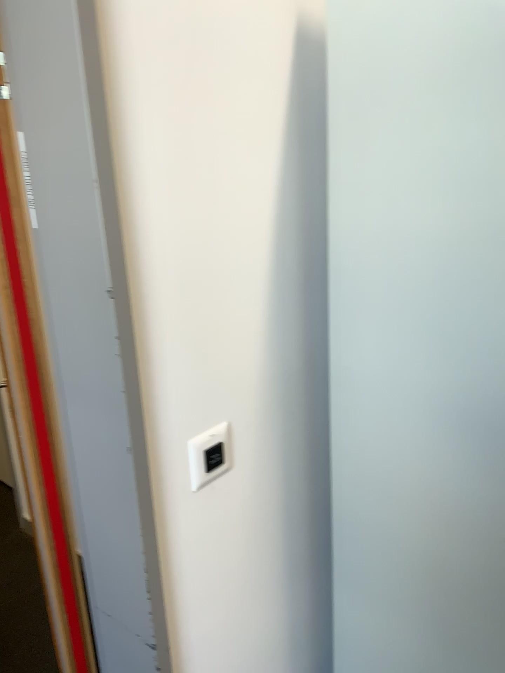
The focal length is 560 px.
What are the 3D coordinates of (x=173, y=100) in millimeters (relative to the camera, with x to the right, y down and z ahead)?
(-108, -317, 776)

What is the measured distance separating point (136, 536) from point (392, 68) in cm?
80

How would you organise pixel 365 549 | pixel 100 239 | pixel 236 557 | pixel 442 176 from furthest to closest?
pixel 365 549 > pixel 236 557 > pixel 442 176 > pixel 100 239

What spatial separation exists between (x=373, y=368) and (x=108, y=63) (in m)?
0.64

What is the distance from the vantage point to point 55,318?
2.69ft

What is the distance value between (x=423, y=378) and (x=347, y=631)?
63 cm

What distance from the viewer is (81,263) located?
73cm

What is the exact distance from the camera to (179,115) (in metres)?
0.79

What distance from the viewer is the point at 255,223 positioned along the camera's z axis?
0.94m

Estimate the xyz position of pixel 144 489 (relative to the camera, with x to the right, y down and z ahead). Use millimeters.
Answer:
(-154, 231, 809)

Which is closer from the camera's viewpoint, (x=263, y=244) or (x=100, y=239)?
(x=100, y=239)

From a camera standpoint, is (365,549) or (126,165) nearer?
(126,165)

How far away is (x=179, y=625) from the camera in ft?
3.10

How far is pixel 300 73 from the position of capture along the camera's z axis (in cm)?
98

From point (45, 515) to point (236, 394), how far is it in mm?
426

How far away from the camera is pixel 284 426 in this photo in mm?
1090

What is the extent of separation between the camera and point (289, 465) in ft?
3.69

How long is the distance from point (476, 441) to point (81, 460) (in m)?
0.62

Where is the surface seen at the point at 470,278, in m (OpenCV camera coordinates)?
(0.33, -0.08, 0.85)

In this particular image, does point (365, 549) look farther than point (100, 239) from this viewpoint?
Yes

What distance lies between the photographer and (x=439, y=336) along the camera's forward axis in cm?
90

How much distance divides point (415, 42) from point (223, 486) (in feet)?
2.52

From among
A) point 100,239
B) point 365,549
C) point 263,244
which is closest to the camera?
point 100,239
